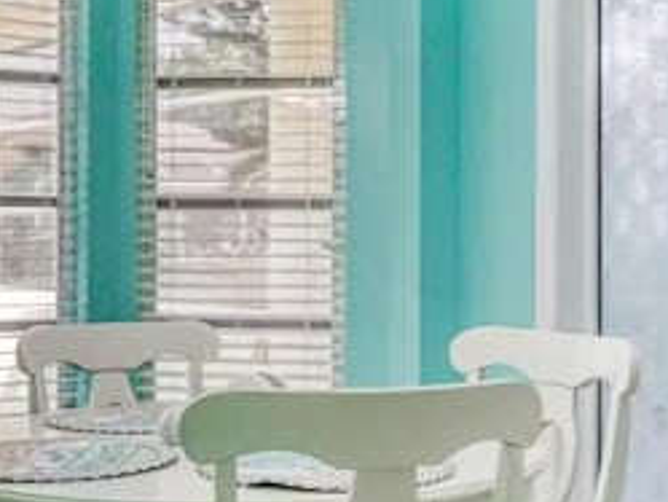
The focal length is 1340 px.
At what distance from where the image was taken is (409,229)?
4.12 meters

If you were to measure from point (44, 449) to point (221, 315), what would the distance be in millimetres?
1745

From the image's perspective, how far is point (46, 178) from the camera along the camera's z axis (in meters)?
4.04

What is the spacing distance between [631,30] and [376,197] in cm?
89

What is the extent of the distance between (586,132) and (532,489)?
176 cm

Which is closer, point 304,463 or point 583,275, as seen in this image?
point 304,463

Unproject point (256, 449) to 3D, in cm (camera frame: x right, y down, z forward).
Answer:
(-10, 25, 171)

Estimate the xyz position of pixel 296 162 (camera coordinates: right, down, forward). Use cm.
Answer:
(-12, -27, 412)

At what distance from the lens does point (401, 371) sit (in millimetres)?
4123

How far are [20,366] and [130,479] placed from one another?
105 centimetres

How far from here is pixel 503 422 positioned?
5.95 feet

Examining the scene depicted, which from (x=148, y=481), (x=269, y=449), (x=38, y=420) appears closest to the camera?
(x=269, y=449)

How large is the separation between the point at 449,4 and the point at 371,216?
69 cm

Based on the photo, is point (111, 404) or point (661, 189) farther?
point (661, 189)

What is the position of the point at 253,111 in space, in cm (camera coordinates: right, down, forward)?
(-25, -43, 411)

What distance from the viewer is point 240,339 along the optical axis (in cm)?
413

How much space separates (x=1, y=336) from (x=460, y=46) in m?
1.66

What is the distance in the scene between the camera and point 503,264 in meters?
4.06

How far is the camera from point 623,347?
2622 millimetres

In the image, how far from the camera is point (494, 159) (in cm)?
408

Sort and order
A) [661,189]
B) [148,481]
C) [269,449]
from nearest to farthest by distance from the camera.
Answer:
[269,449], [148,481], [661,189]

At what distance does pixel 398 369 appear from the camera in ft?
13.5

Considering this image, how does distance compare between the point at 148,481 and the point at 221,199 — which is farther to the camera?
the point at 221,199
